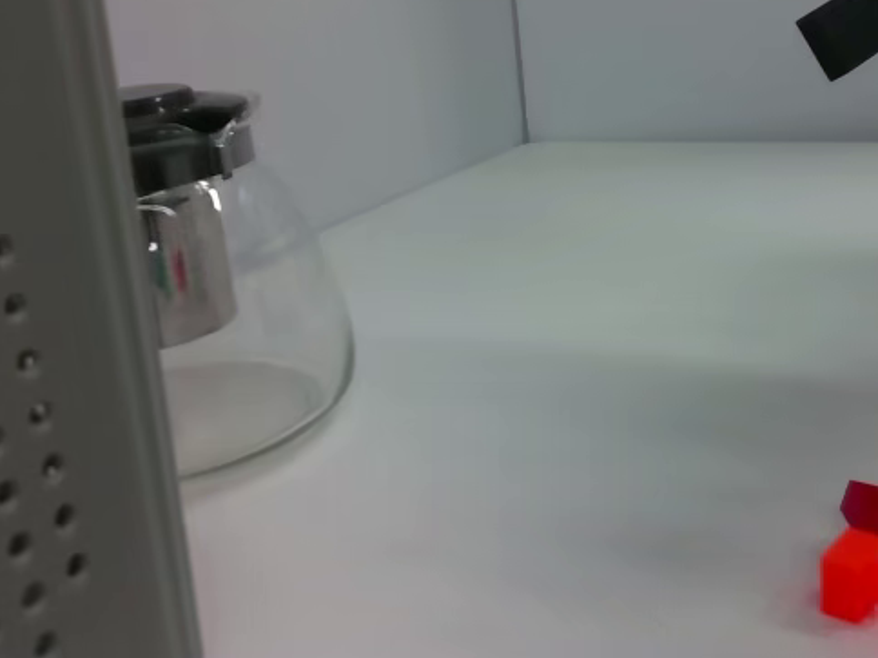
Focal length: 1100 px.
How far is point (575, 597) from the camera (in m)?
0.28
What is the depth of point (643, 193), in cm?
67.2
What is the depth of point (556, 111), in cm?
85.0
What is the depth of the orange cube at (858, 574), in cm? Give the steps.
Actual size: about 2.2 cm
Endpoints: (858, 530), (858, 622)
Size in the image = 622 - 530 = 92 px
Depth = focal length * actual size / size in the image = 1100 * 2.2 / 92 = 26.3 cm
